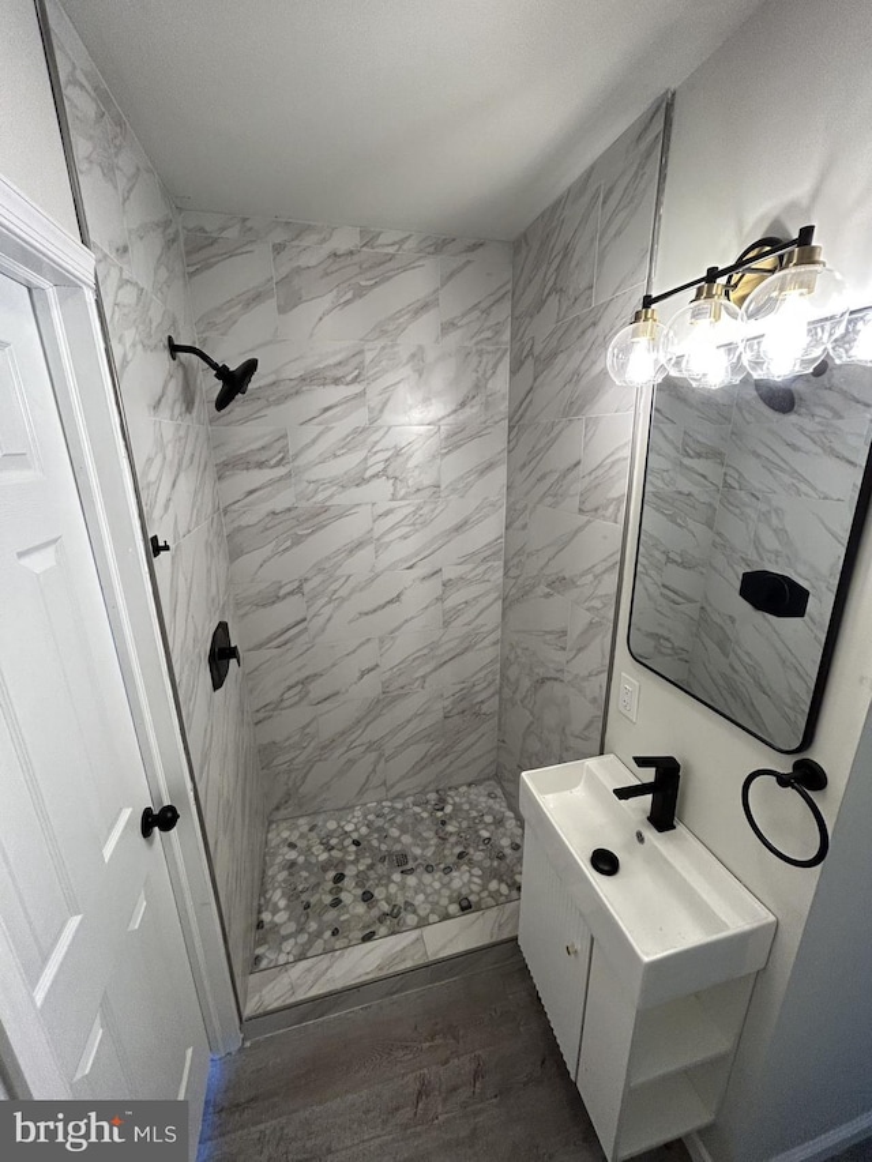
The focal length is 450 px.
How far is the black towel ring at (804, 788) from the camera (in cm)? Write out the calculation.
Edge pixels: (798, 758), (798, 869)
True size: about 21.5 cm
Size in the image = 869 - 758 = 111 px
Depth = focal length * true size / size in the image = 450 * 21.5 / 111 = 87.2 cm
